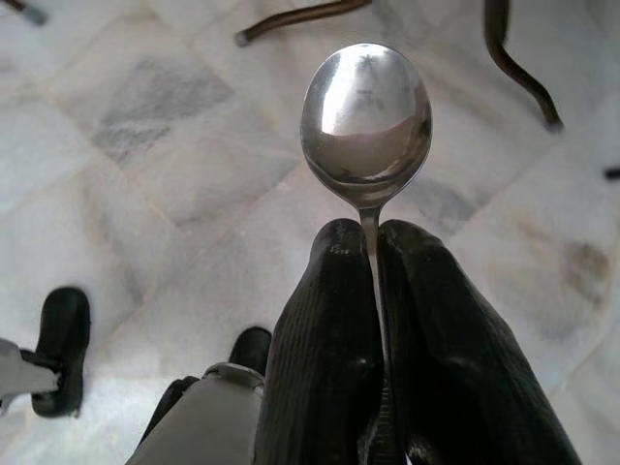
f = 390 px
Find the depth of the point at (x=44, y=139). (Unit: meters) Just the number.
0.685
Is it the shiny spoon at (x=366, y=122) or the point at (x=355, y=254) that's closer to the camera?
point at (x=355, y=254)
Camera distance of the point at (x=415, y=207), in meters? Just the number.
0.711
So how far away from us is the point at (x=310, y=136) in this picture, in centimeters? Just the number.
11.6
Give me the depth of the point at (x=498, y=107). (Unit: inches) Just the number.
32.6
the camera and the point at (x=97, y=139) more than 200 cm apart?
no
